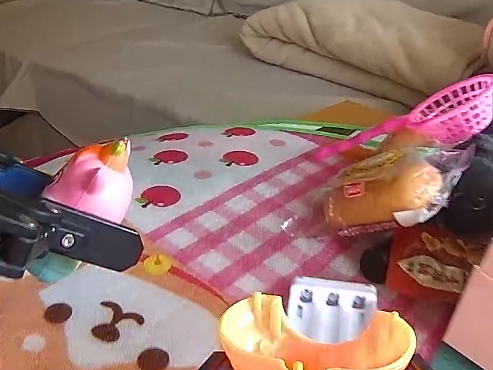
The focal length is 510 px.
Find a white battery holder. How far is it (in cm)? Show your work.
Position in the image: (334, 310)
Opposite edges: (285, 306), (370, 317)
Apparent size = √((370 − 285)² + (317 − 306)²) = 86 px
Real size ≈ 2.2 cm
Distance = focal length × real size / apparent size = 510 × 2.2 / 86 = 13.0 cm
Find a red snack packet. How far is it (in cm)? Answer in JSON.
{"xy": [436, 266], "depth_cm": 30.3}
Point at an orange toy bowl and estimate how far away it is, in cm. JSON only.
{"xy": [317, 354], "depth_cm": 12.4}
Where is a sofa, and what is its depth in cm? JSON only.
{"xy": [172, 32], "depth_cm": 108.0}
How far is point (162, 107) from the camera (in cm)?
79.7
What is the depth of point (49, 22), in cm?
121.2
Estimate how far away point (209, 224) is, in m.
0.340
